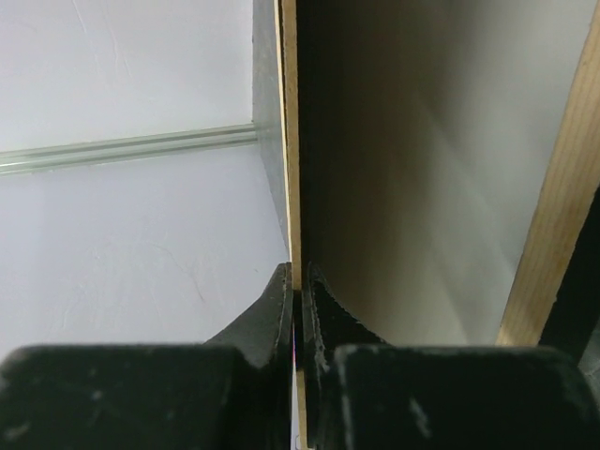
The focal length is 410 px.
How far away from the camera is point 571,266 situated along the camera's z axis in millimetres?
108

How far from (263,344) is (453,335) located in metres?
0.147

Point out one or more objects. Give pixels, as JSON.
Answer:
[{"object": "thin board", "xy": [288, 141]}]

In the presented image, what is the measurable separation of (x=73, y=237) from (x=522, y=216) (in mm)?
720

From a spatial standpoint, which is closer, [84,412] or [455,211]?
[84,412]

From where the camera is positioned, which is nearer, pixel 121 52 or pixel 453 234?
pixel 453 234

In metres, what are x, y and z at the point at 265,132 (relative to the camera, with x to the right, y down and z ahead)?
(-0.055, -0.149, 0.654)

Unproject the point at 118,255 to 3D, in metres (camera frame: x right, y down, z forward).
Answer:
(-0.305, 0.051, 0.681)

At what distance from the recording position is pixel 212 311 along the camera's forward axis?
0.649 m

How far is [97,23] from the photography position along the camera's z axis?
1.863 ft

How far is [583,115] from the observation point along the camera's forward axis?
0.100 m

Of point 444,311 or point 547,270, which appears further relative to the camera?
point 444,311

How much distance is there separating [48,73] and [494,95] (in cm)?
68.2

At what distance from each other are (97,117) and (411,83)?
665mm

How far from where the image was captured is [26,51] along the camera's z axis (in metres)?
0.580

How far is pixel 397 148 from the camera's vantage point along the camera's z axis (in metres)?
0.227

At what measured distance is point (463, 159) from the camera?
0.552 ft

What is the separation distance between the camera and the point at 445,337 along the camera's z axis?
0.202 metres
